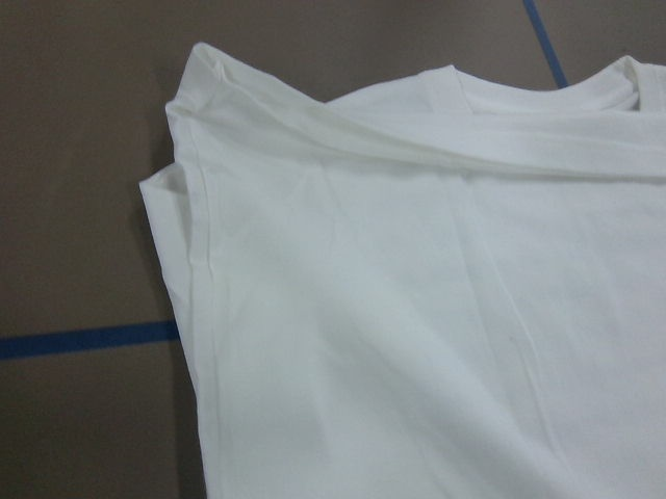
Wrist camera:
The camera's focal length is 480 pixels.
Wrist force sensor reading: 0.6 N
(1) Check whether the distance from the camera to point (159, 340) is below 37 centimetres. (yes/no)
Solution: Yes.
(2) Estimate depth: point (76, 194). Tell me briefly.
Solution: Estimated at 24 centimetres.
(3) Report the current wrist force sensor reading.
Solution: 0.6 N
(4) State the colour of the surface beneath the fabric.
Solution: The surface is brown.
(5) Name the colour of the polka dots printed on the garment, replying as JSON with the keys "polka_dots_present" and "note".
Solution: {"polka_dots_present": false, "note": "The visible part of the garment is plain white, with no polka dots."}
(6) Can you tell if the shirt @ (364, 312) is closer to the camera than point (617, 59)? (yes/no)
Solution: Yes.
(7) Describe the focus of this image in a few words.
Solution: Slightly soft and grainy
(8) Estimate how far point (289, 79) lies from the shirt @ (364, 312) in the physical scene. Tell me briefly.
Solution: My estimate is 15 centimetres.
